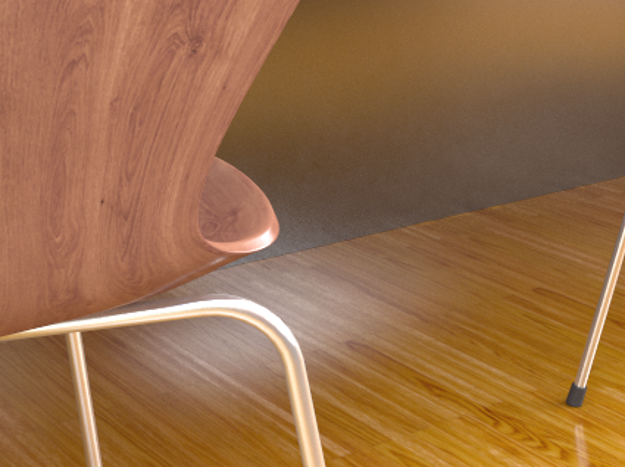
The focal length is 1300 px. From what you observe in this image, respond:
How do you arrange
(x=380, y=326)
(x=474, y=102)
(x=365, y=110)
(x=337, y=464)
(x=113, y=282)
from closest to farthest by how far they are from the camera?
(x=113, y=282) < (x=337, y=464) < (x=380, y=326) < (x=365, y=110) < (x=474, y=102)

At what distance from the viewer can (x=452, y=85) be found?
6.48 feet

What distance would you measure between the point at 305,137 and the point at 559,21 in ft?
1.68

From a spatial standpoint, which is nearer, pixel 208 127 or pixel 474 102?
pixel 208 127

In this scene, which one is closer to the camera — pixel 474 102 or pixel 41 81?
pixel 41 81

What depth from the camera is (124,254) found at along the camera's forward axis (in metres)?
0.63

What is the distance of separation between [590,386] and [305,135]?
57cm

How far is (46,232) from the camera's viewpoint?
60cm

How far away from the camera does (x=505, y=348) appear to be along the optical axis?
156cm

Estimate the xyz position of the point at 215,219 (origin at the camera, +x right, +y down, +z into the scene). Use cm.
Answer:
(-6, -1, 76)

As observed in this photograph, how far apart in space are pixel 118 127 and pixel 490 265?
1.29 m

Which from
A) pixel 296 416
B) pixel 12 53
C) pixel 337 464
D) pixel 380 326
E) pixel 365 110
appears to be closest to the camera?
pixel 12 53

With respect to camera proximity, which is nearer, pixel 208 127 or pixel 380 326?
pixel 208 127

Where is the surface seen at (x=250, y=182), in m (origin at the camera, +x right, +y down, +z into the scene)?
(-0.04, -0.03, 0.78)

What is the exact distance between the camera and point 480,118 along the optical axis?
2029 millimetres

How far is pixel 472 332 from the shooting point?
63.1 inches

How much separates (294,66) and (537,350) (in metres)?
0.52

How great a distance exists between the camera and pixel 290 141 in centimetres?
182

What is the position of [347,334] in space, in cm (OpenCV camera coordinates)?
(4, 12, 159)

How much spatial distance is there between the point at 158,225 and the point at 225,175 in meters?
0.17

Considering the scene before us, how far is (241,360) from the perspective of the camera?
4.96ft

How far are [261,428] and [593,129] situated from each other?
1062mm

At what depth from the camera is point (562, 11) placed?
208 cm
